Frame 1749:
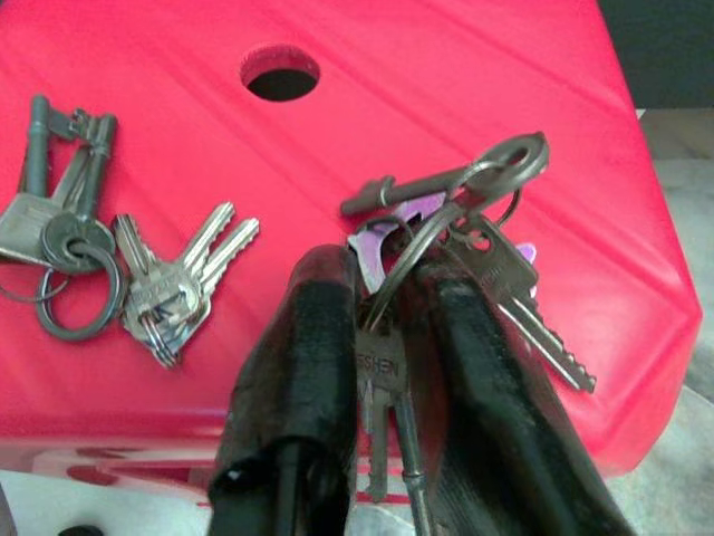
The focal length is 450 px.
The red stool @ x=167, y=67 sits 178 millimetres from the camera.
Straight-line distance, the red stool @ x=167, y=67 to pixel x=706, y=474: 631 millimetres.
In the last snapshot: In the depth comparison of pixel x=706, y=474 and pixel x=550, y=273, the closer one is pixel x=550, y=273.
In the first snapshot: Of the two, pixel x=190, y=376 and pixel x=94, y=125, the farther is pixel x=94, y=125.
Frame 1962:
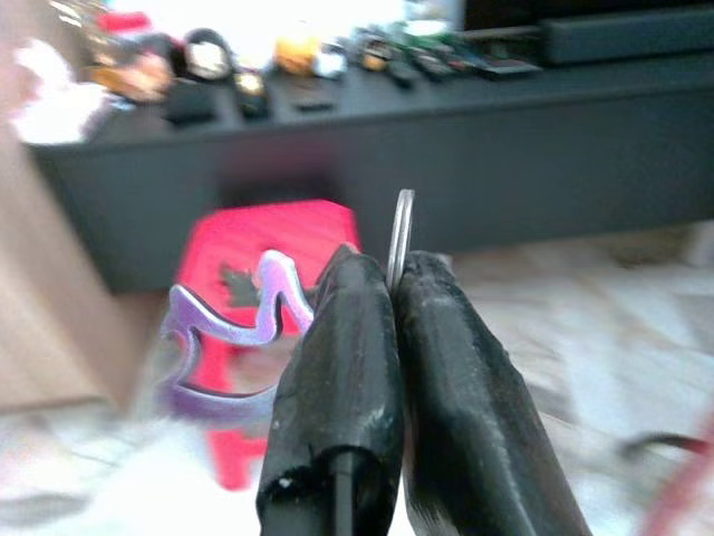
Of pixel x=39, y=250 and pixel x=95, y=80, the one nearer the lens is pixel x=39, y=250.
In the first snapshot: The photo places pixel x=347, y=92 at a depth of 169 millimetres.
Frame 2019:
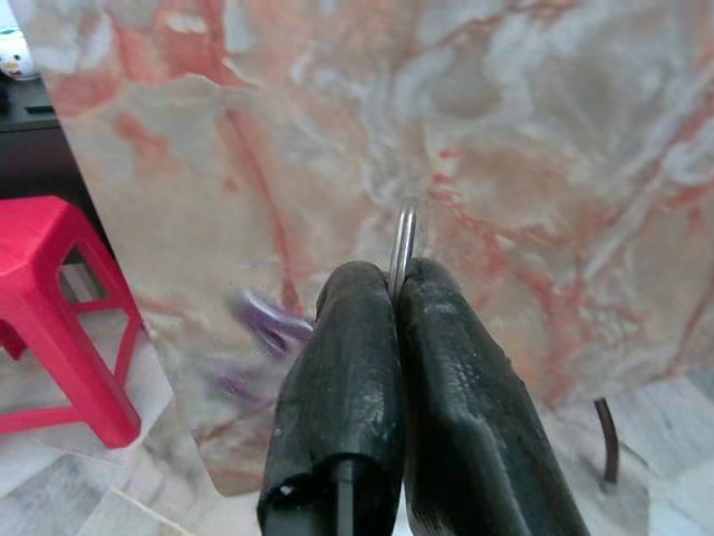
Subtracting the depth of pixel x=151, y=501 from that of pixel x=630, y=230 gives -340 millimetres.
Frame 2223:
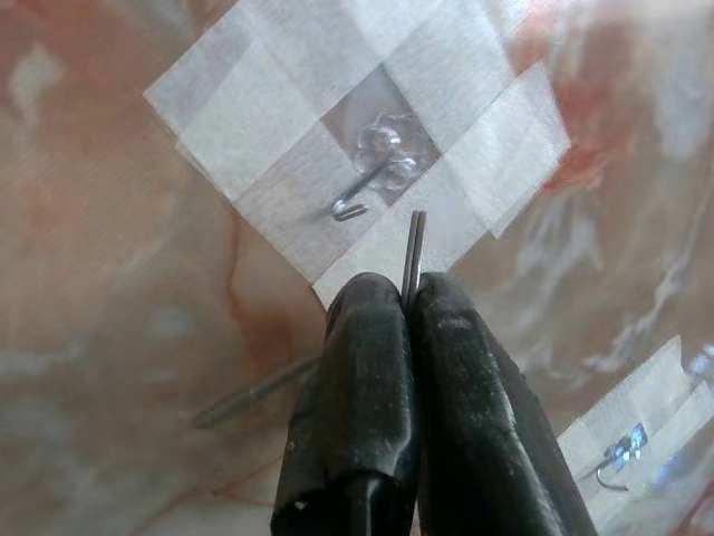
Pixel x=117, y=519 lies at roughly 139 millimetres from the camera.
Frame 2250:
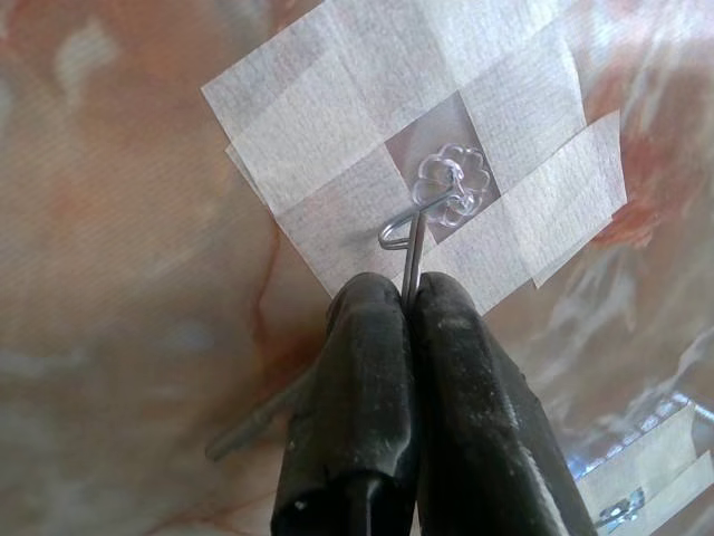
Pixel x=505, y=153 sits 120 millimetres from the camera.
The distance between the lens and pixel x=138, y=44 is 87 millimetres.
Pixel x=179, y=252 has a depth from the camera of 104 millimetres.
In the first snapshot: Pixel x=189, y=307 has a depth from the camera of 124 millimetres.
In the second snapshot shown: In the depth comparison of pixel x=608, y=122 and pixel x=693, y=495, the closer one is pixel x=693, y=495.
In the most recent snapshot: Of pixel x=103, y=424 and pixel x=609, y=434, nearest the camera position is pixel x=103, y=424.
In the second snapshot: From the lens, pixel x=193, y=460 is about 927 millimetres away.
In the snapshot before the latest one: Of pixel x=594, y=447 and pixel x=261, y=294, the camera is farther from pixel x=594, y=447.
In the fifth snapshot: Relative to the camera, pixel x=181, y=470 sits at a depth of 126 millimetres.
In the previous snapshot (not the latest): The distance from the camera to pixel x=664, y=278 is 190 millimetres.
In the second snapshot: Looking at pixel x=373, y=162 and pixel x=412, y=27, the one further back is pixel x=412, y=27.
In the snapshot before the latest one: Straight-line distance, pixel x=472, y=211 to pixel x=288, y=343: 70 millimetres.
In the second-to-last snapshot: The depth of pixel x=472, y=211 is 143 millimetres.
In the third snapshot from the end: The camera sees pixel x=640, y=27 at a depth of 393 millimetres.
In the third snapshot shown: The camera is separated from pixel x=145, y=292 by 417 millimetres.
